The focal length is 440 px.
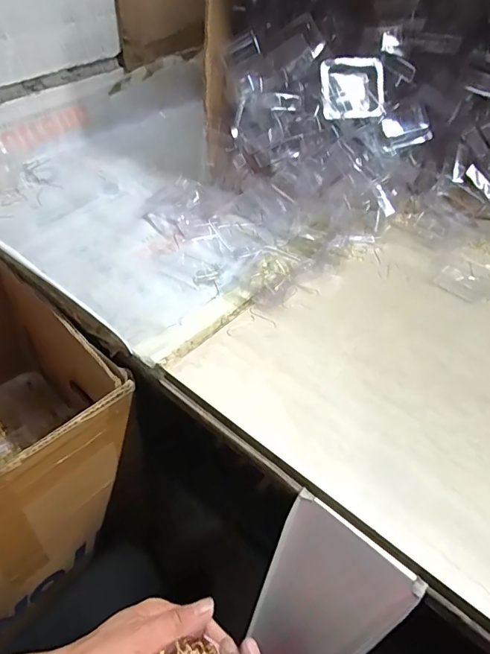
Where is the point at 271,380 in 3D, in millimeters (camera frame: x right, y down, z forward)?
(28, 57, 476)

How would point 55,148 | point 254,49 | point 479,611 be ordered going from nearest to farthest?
point 479,611
point 254,49
point 55,148

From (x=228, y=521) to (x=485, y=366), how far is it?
787 millimetres

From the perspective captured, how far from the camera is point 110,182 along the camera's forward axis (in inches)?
28.11

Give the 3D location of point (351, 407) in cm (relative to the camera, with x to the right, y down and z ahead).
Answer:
(11.0, 8.3, 45.3)

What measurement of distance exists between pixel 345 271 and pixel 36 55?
0.595m

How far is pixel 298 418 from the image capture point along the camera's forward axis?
0.444 m

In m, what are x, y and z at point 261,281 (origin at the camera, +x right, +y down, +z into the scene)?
(0.022, -0.059, 0.575)

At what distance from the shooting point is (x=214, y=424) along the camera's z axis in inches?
17.70

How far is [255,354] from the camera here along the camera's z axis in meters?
0.498

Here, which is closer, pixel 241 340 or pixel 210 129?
pixel 241 340

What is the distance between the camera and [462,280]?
1.987ft

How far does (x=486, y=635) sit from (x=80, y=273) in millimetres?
546

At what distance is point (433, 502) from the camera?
15.32 inches

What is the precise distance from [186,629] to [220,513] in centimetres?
77.8

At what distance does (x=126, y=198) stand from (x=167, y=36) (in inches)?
15.44

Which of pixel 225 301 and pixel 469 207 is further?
pixel 469 207

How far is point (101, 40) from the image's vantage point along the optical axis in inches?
29.91

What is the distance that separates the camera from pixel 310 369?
0.485 metres

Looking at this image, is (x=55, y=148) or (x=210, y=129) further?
(x=55, y=148)

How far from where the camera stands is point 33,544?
504 mm

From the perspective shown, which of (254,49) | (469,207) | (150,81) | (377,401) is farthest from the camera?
(150,81)

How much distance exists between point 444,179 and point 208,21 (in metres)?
0.422
